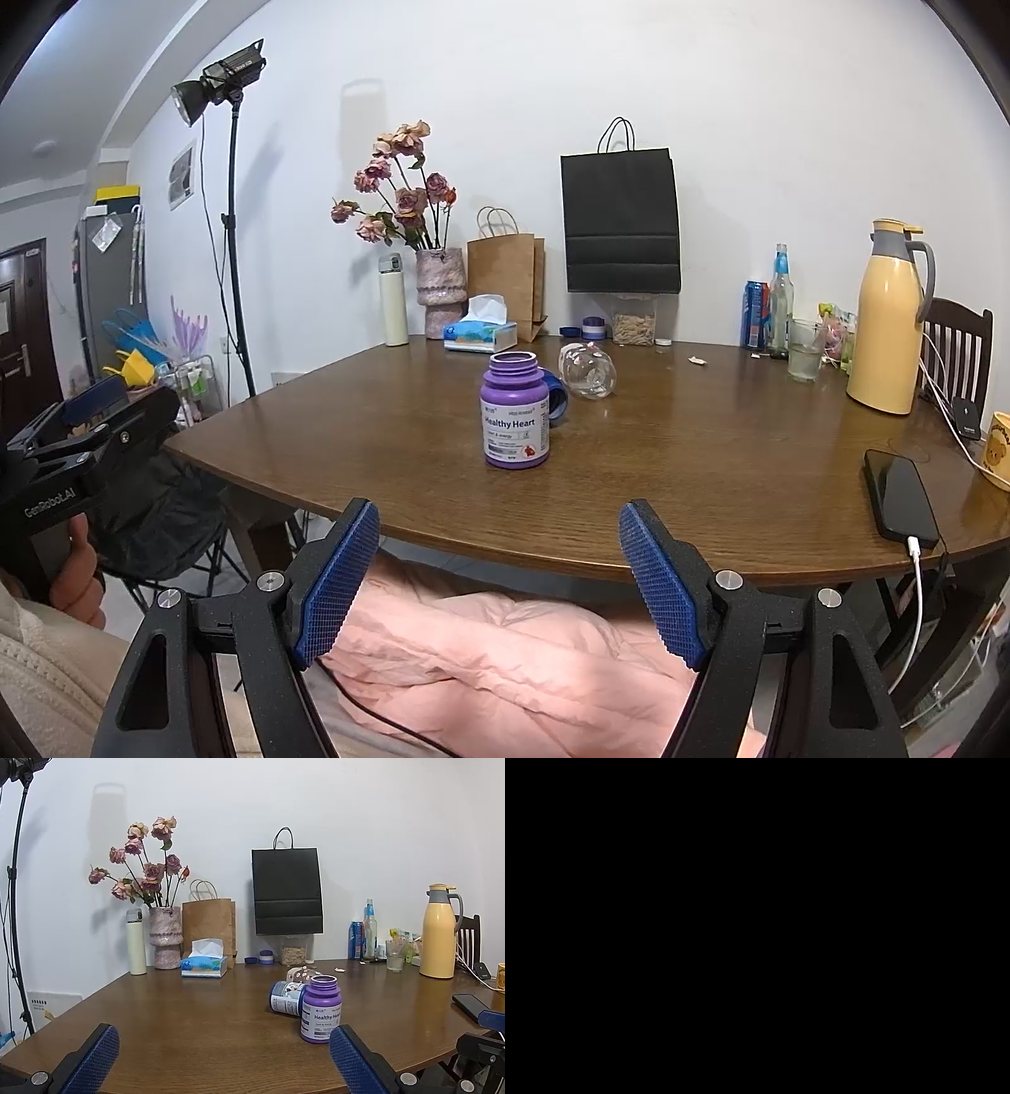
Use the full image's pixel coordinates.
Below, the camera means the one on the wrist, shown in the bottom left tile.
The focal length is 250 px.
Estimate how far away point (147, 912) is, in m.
0.986
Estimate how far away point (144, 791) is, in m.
0.918
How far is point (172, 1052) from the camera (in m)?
0.347
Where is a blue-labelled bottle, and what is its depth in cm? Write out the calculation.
Location: (286, 997)
Edge pixels: (283, 1014), (289, 981)
Apparent span = sqrt((289 - 283)^2 + (1014 - 981)^2) = 34 px
True span: about 6.3 cm
Depth = focal length * true span / apparent span = 250 * 6.3 / 34 = 46.3 cm
